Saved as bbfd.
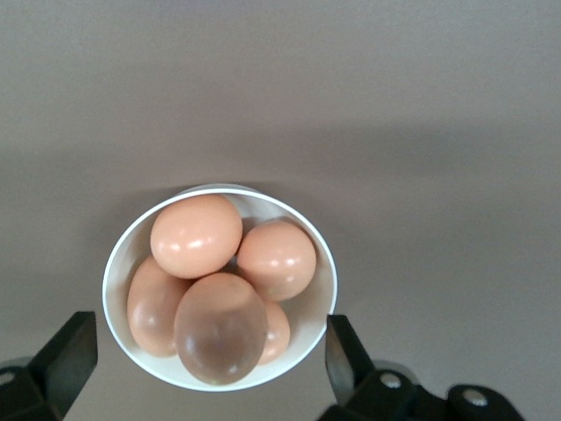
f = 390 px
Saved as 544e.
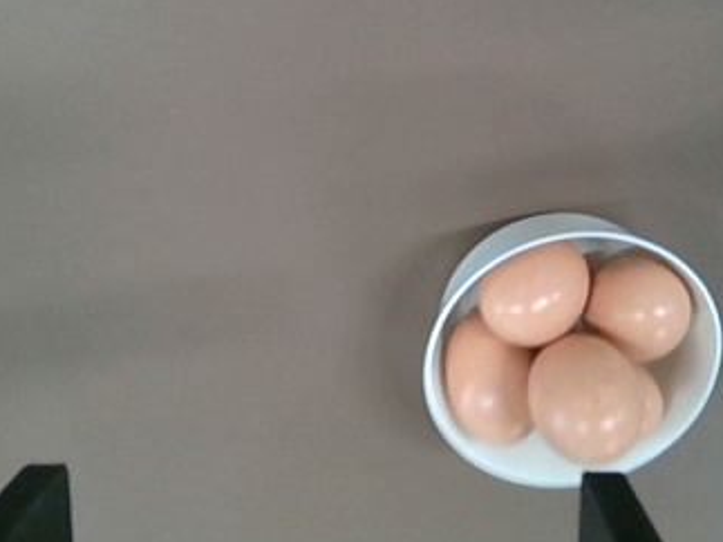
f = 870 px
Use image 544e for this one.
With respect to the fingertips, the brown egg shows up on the right side of the frame.
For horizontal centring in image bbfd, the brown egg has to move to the right.
